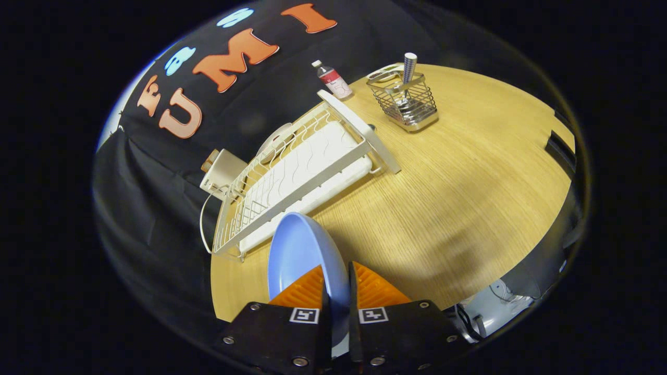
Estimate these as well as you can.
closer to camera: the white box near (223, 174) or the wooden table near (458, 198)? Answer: the wooden table
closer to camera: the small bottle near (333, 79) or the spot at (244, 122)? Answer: the small bottle near (333, 79)
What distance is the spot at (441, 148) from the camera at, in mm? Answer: 218 mm
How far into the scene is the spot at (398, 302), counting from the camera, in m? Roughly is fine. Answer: 0.08 m
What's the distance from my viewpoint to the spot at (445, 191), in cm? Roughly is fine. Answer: 18 cm
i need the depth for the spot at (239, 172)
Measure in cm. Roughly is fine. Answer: 61 cm
